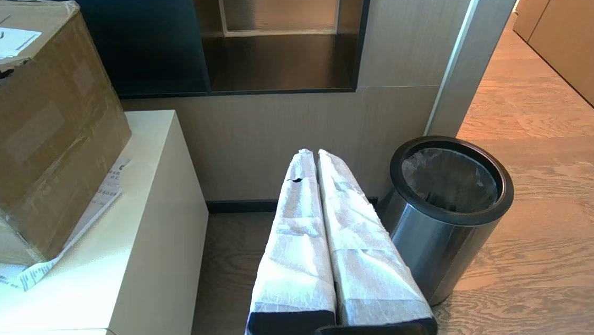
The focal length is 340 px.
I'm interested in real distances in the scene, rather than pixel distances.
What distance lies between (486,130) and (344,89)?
0.798 m

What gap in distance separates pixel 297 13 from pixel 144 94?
40.0 centimetres

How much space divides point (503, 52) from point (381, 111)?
125.3 centimetres

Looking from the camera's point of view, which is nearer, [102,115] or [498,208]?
[102,115]

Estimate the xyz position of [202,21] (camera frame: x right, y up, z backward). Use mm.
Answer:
(-165, 252, -593)

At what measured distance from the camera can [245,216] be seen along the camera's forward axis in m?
0.942

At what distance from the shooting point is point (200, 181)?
2.771 feet

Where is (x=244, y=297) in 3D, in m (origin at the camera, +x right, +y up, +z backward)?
(-0.122, -0.305, -0.784)

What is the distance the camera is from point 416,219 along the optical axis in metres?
0.577

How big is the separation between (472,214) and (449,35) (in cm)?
31.2

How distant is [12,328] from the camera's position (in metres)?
0.326

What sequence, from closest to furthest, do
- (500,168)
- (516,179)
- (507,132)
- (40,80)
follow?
(40,80) → (500,168) → (516,179) → (507,132)

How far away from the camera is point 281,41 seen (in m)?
0.796

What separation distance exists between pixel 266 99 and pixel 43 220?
0.434m

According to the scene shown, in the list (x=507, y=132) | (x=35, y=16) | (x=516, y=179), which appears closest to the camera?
(x=35, y=16)

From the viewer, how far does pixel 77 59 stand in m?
0.384

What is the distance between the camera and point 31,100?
320mm

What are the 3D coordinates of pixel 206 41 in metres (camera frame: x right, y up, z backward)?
(-0.167, 0.231, -0.628)

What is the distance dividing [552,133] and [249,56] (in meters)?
1.098

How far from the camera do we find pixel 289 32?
83.8 centimetres

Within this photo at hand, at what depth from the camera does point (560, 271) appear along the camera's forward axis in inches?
33.12

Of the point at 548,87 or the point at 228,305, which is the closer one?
the point at 228,305

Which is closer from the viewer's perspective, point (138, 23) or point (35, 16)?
point (35, 16)
